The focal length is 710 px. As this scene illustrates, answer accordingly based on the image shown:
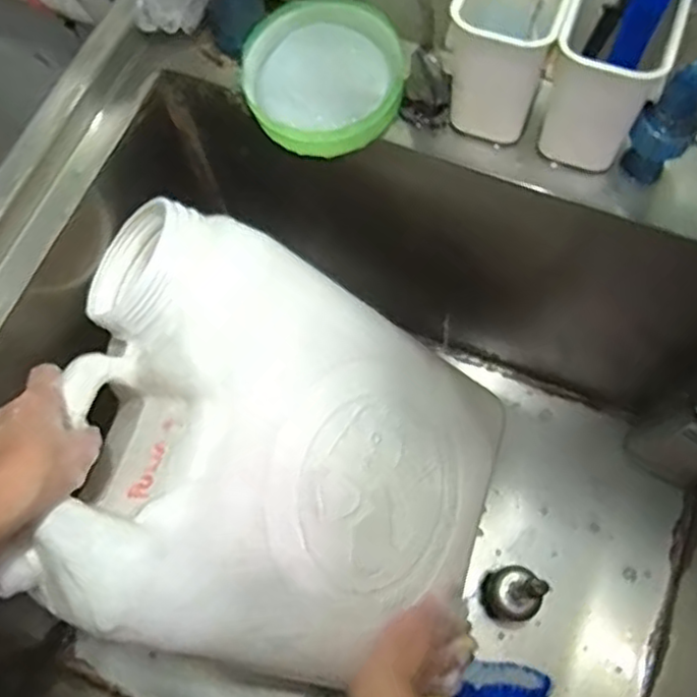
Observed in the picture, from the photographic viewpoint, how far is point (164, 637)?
0.494m

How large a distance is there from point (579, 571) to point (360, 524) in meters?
0.334

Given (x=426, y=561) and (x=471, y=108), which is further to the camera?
(x=426, y=561)

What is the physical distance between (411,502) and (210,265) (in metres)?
0.271

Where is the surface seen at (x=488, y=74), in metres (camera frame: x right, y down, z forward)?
(0.102, -0.199, 0.515)

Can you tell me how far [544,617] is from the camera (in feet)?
2.566

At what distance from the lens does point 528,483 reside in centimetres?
83.8

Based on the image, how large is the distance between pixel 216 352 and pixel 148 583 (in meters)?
0.168

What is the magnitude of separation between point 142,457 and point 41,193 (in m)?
0.213

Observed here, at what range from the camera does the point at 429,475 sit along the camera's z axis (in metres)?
0.655

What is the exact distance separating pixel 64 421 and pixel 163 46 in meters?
0.320

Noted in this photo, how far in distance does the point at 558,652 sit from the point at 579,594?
6.6 cm

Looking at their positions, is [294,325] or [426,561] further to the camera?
[426,561]

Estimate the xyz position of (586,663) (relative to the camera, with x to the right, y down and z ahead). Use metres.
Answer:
(0.255, 0.337, 0.757)

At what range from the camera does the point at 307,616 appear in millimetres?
564

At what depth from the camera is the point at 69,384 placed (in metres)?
0.530

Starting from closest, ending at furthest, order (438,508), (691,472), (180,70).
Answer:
(180,70)
(438,508)
(691,472)

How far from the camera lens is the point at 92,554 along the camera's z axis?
1.543ft

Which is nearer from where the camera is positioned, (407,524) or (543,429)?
(407,524)

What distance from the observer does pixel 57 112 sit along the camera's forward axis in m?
0.549

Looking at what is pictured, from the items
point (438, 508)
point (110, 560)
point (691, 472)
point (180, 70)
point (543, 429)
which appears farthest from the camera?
point (543, 429)

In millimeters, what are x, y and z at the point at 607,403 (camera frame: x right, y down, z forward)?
(312, 66, 850)

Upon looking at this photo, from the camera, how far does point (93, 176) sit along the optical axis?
56.3 centimetres
